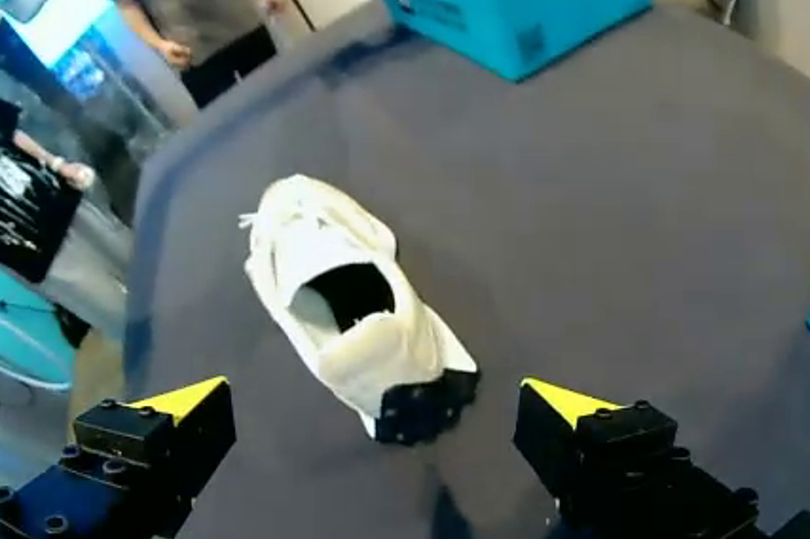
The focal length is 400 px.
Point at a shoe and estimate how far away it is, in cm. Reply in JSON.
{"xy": [372, 338], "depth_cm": 20.1}
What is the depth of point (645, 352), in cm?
22.6
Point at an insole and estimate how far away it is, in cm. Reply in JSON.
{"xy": [355, 291], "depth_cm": 28.5}
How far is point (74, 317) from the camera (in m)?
2.00
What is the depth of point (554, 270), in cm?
29.5
